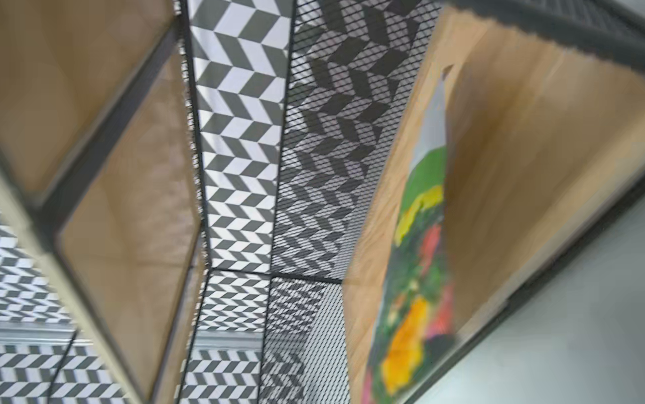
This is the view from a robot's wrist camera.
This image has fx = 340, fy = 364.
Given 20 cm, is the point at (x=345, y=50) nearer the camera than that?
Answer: no
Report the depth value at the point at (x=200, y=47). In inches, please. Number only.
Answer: 11.8
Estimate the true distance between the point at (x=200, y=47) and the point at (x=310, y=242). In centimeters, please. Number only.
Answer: 25.8
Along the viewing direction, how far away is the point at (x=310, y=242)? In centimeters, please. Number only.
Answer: 46.8
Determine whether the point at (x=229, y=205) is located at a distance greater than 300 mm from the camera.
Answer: yes
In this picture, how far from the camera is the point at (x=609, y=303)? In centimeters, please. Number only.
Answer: 9.2
